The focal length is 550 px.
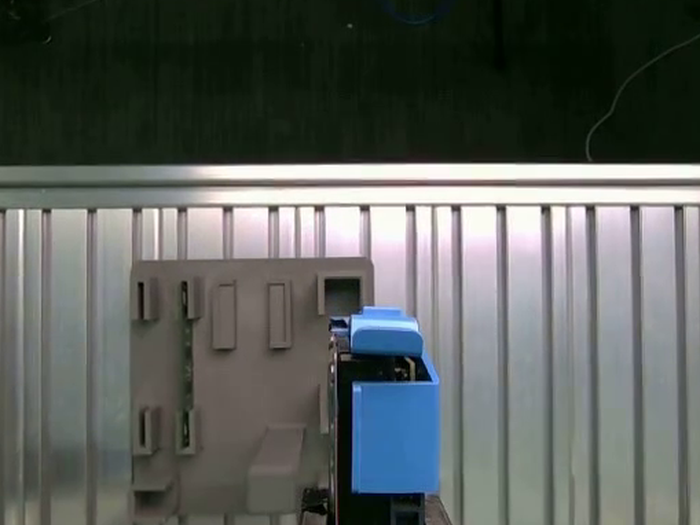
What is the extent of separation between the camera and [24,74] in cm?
129.6

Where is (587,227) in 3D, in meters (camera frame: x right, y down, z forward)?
(0.209, -0.031, 0.482)

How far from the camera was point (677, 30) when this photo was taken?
1.355m

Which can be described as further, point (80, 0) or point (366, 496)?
point (80, 0)

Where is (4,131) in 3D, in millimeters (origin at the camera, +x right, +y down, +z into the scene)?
(-828, -315, 1289)

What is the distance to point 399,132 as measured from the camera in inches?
51.73

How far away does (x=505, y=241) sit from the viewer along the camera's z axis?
0.480 m

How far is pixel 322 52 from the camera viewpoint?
131.7 cm

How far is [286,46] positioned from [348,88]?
180mm

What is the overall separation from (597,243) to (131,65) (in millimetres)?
1197

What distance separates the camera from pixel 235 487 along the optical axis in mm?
451

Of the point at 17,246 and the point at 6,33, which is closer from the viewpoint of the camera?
the point at 17,246

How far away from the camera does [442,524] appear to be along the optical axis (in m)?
0.123

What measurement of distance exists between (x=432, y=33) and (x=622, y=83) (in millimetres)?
478

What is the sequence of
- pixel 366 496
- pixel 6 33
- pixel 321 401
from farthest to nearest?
pixel 6 33, pixel 321 401, pixel 366 496

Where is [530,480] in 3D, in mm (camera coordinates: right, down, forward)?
(157, 190, 468)

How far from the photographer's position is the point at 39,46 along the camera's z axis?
1300 millimetres

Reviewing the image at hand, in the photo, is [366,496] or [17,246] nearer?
[366,496]

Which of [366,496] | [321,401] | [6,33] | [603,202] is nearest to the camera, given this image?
[366,496]

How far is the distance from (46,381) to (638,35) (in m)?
1.472

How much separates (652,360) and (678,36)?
1212mm

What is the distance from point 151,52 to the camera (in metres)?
1.306

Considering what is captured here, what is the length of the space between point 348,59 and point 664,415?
3.556 ft
